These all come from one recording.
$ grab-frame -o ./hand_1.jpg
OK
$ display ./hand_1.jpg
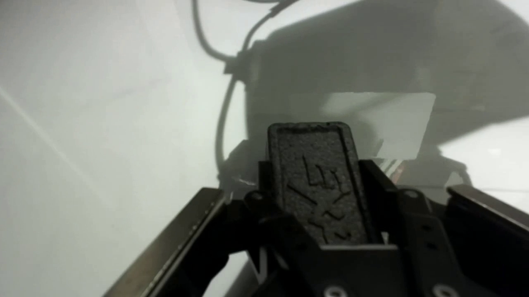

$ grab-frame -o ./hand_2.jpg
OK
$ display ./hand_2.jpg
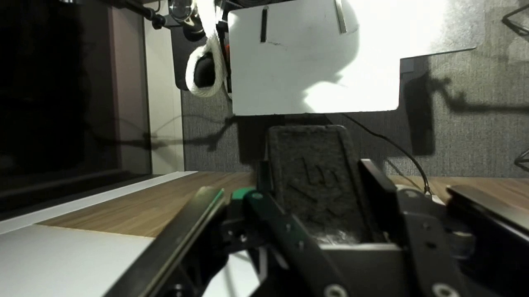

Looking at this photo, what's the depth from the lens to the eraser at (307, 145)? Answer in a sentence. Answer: From where the picture was taken, the eraser at (307, 145) is about 0.17m away.
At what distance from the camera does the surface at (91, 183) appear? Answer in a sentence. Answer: The distance between the lens and the surface at (91, 183) is 1.46m.
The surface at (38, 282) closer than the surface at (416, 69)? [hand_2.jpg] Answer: yes
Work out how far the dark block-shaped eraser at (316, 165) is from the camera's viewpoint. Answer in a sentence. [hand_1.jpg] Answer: The camera is separated from the dark block-shaped eraser at (316, 165) by 0.16m.
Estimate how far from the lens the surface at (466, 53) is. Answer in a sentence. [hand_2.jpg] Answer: Looking through the camera, the surface at (466, 53) is about 1.22m away.
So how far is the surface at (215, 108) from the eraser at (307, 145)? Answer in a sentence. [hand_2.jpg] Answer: Taking depth into account, the surface at (215, 108) and the eraser at (307, 145) are 1.44m apart.
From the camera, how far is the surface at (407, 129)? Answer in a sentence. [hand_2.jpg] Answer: The z-distance from the camera to the surface at (407, 129) is 1.29m.
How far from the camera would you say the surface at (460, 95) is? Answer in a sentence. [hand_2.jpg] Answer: As far as I can tell, the surface at (460, 95) is 1.23m from the camera.
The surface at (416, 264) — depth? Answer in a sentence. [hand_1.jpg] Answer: The distance from the camera to the surface at (416, 264) is 0.08m.
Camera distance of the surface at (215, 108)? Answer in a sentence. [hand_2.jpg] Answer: From where the picture was taken, the surface at (215, 108) is about 1.56m away.
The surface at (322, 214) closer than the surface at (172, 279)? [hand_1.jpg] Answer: no
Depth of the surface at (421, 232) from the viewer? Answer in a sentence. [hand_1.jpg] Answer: In camera coordinates, the surface at (421, 232) has a depth of 0.09m.
